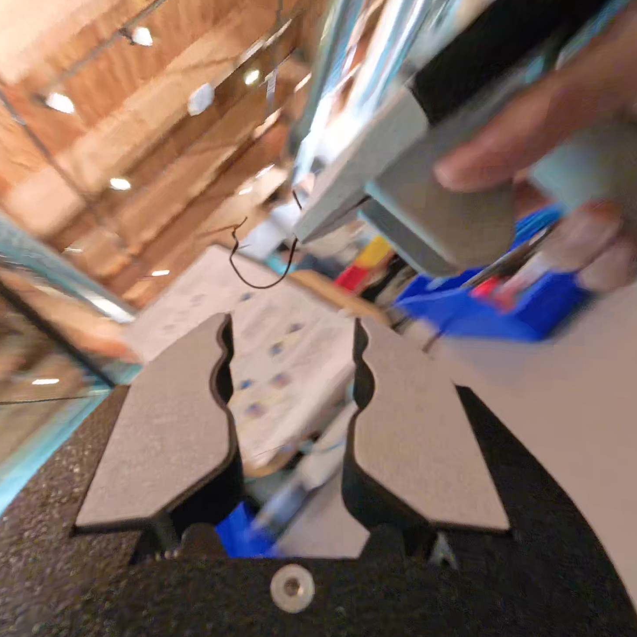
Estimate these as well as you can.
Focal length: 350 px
Find the distance between pixel x=439, y=88 and pixel x=224, y=442. Measure in millimeters. A rough figure will do. Answer in JSON.
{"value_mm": 110}

Looking at this photo, what's the depth of pixel x=407, y=238 (millimeters)? A rough figure will do. Answer in JSON.
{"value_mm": 155}

From the camera, how far is pixel x=439, y=88 (millimeters)? A rough figure will do. Answer in JSON.
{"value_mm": 107}

Range to pixel x=411, y=241 (millimeters)? A rough figure will do. Answer in JSON.
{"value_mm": 155}

How far is pixel x=127, y=336 from me, looking through this camera (millimeters)? A rough figure will do. Answer in JSON.
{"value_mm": 689}

Pixel x=251, y=107 is it farther from camera than pixel x=96, y=381? Answer in JSON.
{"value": true}

what depth is pixel x=224, y=442 at
Measure in millimeters. A rough figure will do. Answer in JSON.
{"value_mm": 72}

